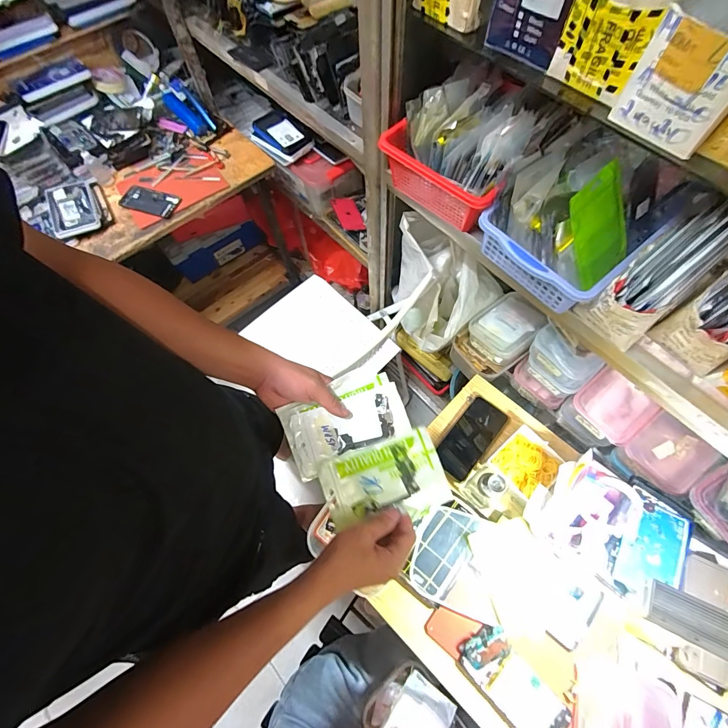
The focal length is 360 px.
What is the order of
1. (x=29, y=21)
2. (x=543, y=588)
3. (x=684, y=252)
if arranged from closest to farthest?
(x=684, y=252) → (x=543, y=588) → (x=29, y=21)

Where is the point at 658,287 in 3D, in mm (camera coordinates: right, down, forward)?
(352, -91, 431)

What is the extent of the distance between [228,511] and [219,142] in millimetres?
1022

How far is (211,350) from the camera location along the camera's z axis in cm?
44.9

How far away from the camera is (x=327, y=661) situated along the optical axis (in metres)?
0.678

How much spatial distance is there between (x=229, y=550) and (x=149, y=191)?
92.7 centimetres

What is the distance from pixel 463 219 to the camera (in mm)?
577

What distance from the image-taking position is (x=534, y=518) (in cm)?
56.3

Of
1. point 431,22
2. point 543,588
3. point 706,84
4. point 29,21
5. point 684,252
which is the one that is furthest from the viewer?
point 29,21

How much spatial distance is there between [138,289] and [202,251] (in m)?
1.138

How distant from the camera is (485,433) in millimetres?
1274

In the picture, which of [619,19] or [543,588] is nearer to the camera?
[619,19]

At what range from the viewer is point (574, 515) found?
568 mm

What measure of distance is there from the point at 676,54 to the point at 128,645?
0.678 m

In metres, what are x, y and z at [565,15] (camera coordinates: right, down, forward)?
(0.208, -0.358, 0.382)

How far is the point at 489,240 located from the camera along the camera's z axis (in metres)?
0.543

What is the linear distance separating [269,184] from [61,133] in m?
0.539

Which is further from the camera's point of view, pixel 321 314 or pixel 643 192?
pixel 321 314

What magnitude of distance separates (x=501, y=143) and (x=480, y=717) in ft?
2.693

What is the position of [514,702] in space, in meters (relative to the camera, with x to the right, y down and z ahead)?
(0.217, 0.488, 0.502)

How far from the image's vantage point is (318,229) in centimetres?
148.7

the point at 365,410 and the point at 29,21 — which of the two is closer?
the point at 365,410

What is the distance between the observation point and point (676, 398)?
1.576ft
